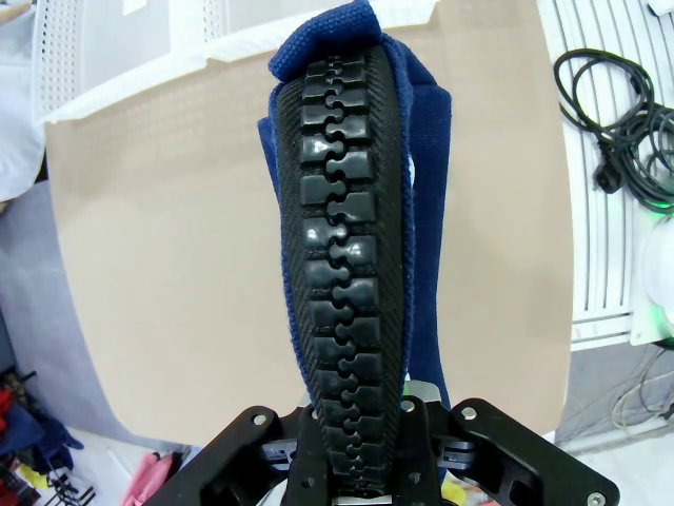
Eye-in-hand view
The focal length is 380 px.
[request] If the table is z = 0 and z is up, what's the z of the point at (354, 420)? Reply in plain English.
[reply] It's 27.3 cm up.
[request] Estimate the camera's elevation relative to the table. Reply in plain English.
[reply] The camera is at 33.8 cm.
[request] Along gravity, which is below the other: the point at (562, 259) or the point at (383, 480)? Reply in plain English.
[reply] The point at (562, 259) is lower.
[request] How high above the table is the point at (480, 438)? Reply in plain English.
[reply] Its height is 25.5 cm.
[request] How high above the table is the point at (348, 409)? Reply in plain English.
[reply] It's 27.4 cm up.
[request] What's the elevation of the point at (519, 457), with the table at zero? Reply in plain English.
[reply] Its height is 26.3 cm.
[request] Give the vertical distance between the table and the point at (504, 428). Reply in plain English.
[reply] Its height is 25.2 cm.
